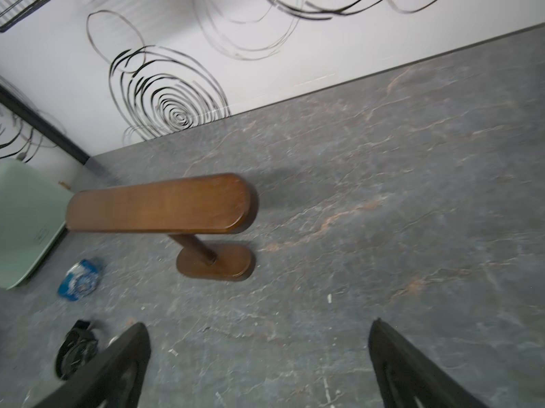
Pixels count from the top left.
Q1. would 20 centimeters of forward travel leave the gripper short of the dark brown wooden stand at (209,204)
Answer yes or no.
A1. No.

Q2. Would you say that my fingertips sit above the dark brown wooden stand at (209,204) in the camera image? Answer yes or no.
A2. No.

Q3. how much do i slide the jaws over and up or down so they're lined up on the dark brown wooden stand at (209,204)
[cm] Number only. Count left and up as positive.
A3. [4.3, 0.4]

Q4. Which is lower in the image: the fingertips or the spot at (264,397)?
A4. The spot at (264,397).

